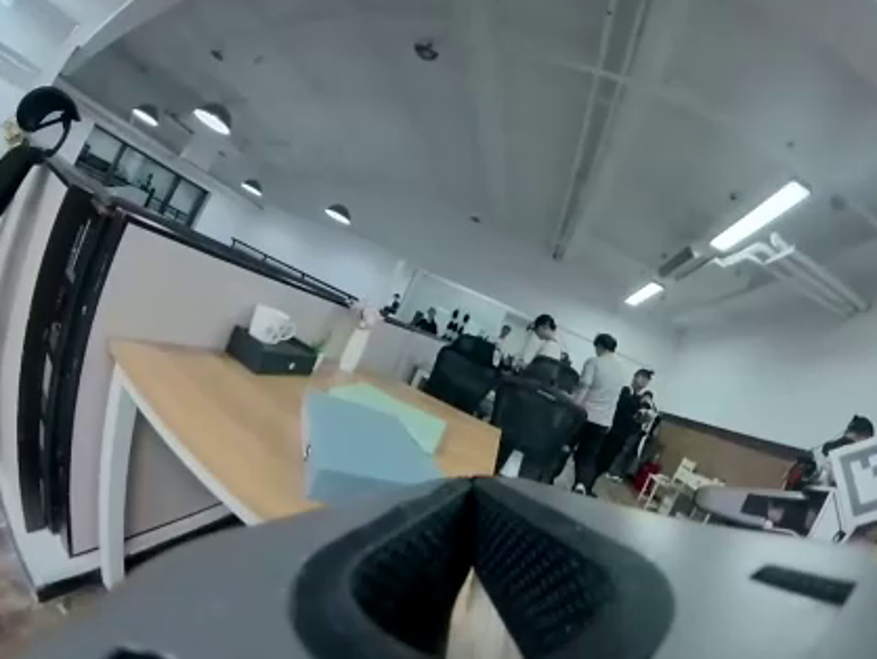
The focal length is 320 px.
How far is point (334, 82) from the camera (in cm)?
361.6
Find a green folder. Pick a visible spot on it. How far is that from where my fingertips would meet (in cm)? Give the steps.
Where the fingertips would meet: pixel (489, 469), depth ~ 11.0 cm
Green folder: pixel (426, 429), depth ~ 87.1 cm
Ahead = object depth - fingertip depth = 87.1 - 11.0 = 76.1 cm
Right of the fingertips ~ -12.3 cm
Down from the fingertips ~ 24.8 cm
Straight-line distance = sqrt(ahead**2 + right**2 + down**2) = sqrt(76.1**2 + (-12.3)**2 + 24.8**2) = 81.0 cm
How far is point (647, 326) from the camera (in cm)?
564.1
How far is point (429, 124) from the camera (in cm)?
397.2
